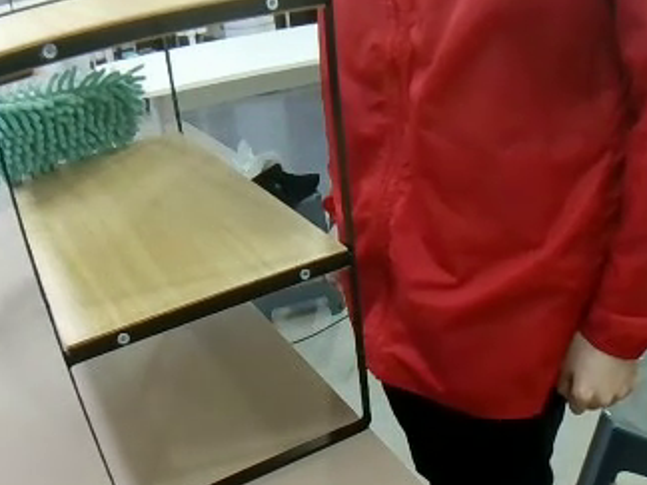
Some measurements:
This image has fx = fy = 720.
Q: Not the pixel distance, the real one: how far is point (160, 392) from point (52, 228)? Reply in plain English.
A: The distance separating point (160, 392) and point (52, 228) is roughly 0.179m.
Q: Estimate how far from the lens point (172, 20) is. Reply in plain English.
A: The camera is separated from point (172, 20) by 0.383m.
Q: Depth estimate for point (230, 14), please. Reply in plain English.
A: The distance between the lens and point (230, 14) is 0.398m.
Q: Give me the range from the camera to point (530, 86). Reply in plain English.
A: Point (530, 86) sits 0.542m from the camera.
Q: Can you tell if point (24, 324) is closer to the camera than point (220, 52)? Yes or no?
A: Yes.
